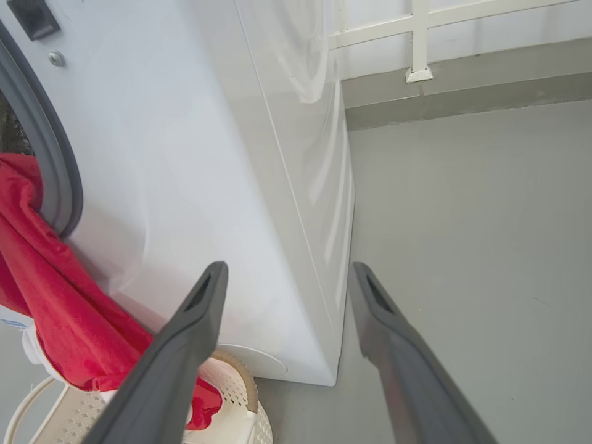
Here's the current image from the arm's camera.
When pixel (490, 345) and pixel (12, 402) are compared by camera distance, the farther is pixel (12, 402).
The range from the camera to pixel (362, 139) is 979 mm.
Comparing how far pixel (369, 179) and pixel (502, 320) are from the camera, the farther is pixel (369, 179).
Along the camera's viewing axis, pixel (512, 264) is 520 mm out.
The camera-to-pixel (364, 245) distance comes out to 628 mm.
